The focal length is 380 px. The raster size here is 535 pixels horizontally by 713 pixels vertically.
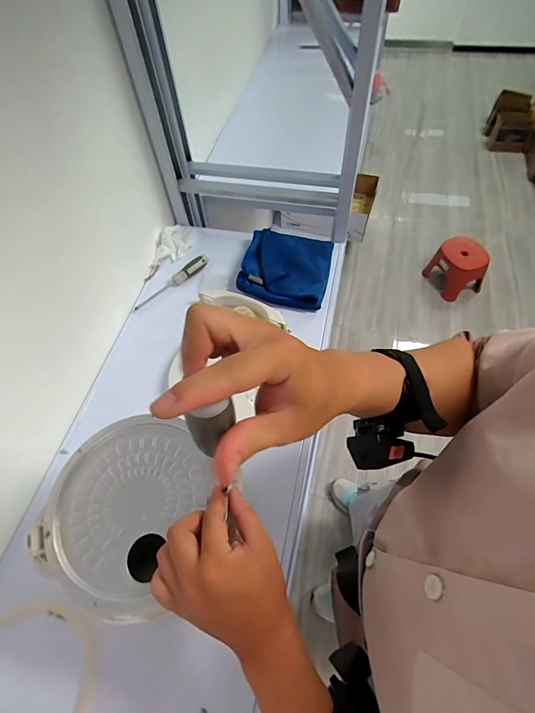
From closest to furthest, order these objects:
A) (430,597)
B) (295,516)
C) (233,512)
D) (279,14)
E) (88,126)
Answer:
1. (430,597)
2. (233,512)
3. (88,126)
4. (295,516)
5. (279,14)

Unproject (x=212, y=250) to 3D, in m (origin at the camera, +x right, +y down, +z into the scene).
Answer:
(-0.126, -0.244, 0.859)

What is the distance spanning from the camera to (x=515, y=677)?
19.5cm

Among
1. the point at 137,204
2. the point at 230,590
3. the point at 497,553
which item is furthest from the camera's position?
the point at 137,204

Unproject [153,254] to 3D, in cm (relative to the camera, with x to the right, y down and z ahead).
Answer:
(-26.2, -23.6, 85.9)

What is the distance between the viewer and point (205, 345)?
22.7 cm

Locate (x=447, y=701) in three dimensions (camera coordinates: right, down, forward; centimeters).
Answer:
(10.7, 20.4, 22.9)

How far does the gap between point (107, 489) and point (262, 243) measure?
1.874 ft

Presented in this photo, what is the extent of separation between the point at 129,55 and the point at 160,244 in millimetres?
342

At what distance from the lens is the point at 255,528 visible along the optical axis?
1.178 feet

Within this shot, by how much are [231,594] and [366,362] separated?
0.22 metres

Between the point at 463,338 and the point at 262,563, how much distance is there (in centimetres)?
30.6

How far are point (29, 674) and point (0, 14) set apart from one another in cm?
85.8

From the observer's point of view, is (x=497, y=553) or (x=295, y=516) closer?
(x=497, y=553)

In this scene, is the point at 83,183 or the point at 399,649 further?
the point at 83,183

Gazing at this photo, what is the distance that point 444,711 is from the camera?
0.23 meters

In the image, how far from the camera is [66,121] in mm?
606

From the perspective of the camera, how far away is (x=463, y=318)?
1986mm

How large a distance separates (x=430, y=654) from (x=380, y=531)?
0.457 ft

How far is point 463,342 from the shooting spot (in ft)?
1.32

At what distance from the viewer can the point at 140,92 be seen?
0.67m

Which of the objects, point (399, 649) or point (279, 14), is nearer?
point (399, 649)

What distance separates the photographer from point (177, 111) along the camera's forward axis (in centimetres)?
76.3
